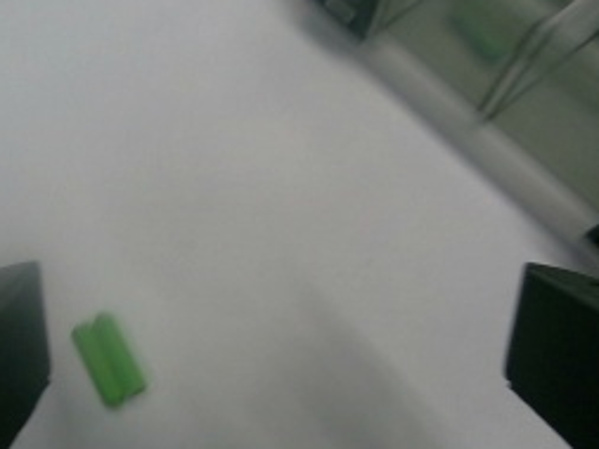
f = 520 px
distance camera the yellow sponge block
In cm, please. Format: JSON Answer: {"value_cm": null}
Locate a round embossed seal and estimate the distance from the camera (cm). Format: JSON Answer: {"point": null, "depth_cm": null}
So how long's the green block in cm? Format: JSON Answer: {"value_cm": 2.6}
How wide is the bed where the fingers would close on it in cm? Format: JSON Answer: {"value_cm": null}
